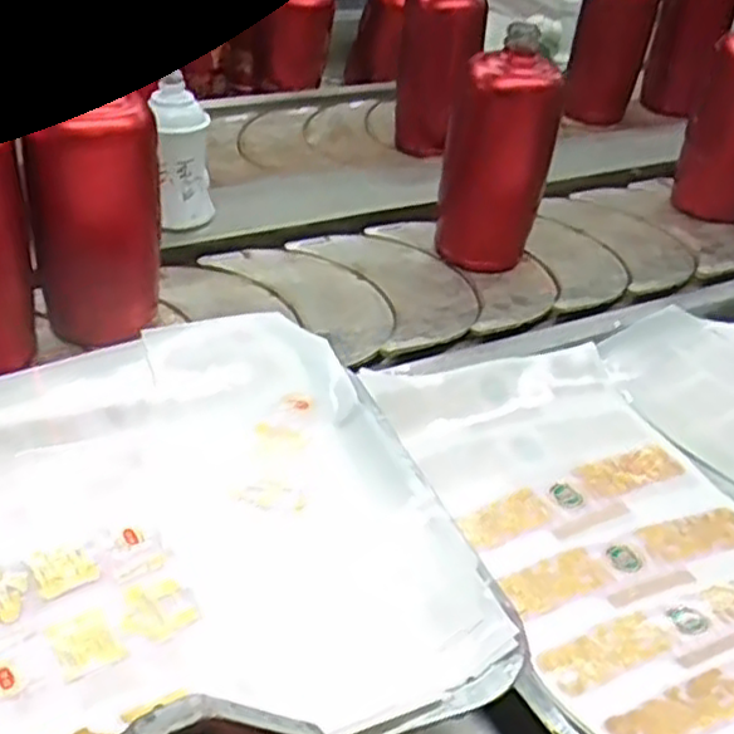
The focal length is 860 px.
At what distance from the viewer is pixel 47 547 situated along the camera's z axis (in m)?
0.403

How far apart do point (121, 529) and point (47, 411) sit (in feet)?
0.320

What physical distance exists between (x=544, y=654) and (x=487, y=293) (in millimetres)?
338

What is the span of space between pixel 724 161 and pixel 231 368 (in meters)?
0.584

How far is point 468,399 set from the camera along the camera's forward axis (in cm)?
56.2

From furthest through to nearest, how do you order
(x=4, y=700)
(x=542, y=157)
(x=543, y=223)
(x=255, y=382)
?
(x=543, y=223), (x=542, y=157), (x=255, y=382), (x=4, y=700)

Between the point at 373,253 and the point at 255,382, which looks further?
the point at 373,253

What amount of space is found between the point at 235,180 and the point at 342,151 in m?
0.140

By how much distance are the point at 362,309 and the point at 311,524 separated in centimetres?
26.4

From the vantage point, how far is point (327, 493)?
43.9cm

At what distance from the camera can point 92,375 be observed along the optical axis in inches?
19.35

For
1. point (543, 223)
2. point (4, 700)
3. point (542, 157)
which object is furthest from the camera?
point (543, 223)

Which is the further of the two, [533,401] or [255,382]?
[533,401]

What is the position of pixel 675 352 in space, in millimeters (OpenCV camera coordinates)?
(233, -11, 651)

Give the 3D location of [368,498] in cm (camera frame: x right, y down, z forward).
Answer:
(0.1, 6.6, 43.2)

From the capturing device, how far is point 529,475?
0.528 meters

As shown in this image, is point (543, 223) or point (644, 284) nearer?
point (644, 284)

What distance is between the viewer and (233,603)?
38.3 centimetres

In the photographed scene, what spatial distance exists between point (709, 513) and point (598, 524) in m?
0.069

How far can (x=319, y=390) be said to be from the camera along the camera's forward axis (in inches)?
19.69

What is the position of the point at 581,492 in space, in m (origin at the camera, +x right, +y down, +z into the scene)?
(0.131, 0.076, 0.526)

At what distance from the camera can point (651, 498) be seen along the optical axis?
1.717 feet

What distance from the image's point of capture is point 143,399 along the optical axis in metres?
0.483
